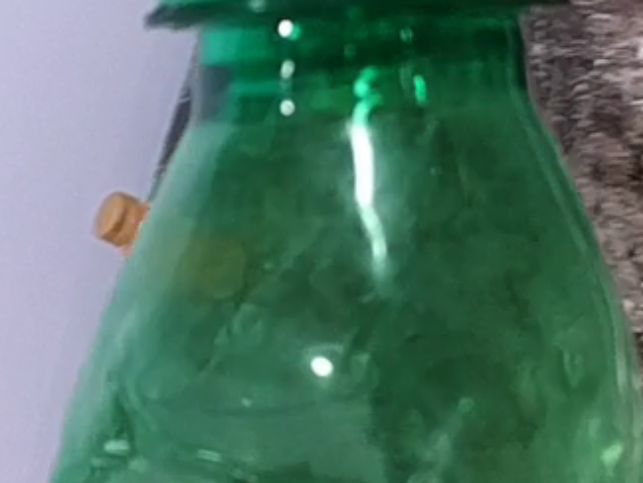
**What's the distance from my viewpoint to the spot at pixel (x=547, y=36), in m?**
0.427 metres

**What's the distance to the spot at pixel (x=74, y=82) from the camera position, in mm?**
721 millimetres

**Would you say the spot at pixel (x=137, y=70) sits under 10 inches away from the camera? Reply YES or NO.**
NO

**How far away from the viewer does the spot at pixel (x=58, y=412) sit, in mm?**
649 millimetres

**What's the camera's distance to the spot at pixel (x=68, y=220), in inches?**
27.4 inches

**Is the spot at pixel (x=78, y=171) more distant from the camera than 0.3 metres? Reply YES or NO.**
YES

